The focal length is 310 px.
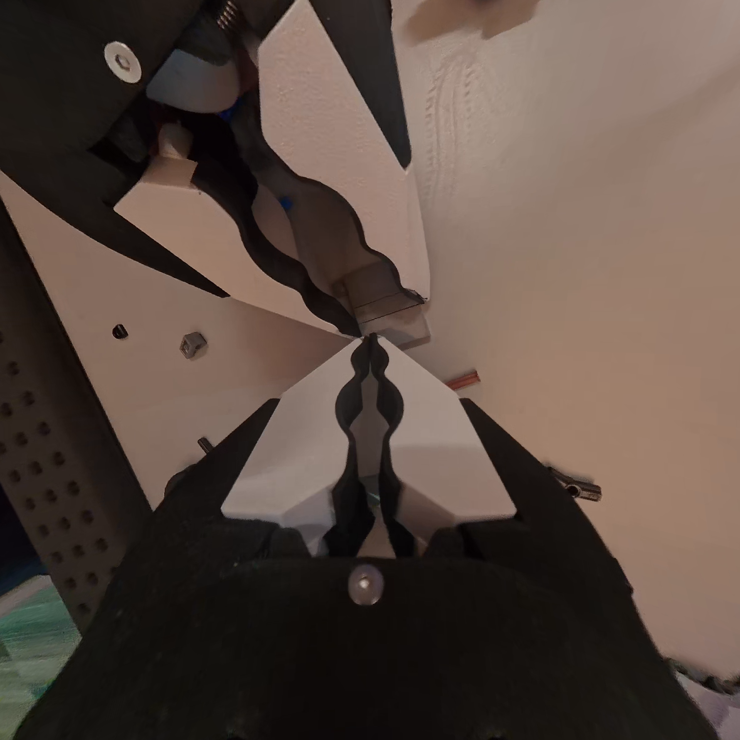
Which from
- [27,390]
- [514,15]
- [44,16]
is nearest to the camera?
[44,16]

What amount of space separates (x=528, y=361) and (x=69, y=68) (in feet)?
0.546

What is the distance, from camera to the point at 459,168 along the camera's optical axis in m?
0.138

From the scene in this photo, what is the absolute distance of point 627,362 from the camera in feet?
0.445

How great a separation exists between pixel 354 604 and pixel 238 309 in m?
0.164

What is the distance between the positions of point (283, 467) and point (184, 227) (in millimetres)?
76

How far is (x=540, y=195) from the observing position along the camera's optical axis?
0.132 metres

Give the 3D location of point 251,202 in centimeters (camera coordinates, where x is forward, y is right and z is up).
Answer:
(11.9, -4.5, 6.4)

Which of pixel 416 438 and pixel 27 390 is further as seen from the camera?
pixel 27 390

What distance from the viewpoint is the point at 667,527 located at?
14.3cm

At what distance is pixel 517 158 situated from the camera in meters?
0.132

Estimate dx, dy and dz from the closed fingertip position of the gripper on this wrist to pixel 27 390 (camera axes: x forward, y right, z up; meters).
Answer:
(0.047, -0.221, -0.028)

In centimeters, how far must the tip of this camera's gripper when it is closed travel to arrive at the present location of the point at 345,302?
2.6

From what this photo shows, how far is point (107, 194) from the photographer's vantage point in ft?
0.270

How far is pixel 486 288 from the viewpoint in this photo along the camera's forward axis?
0.472ft

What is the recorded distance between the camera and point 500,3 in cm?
12.4

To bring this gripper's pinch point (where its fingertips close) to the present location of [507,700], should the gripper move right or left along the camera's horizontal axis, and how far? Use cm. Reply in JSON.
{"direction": "right", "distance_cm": 1.7}

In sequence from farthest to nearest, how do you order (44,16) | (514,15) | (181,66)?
1. (514,15)
2. (181,66)
3. (44,16)

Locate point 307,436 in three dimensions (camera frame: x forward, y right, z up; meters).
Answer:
(0.081, -0.016, -0.017)

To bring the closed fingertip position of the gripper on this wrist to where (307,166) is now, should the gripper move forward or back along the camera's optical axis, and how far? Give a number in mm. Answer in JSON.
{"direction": "back", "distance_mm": 69}

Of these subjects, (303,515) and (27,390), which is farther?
(27,390)

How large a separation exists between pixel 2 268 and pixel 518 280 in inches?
11.97

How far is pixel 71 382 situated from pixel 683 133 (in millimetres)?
343

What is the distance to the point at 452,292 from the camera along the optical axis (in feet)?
0.485

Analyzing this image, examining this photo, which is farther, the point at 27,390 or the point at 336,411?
the point at 27,390

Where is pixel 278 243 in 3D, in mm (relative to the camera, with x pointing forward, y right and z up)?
(139, -41, 57)

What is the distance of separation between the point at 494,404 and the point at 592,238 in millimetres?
82
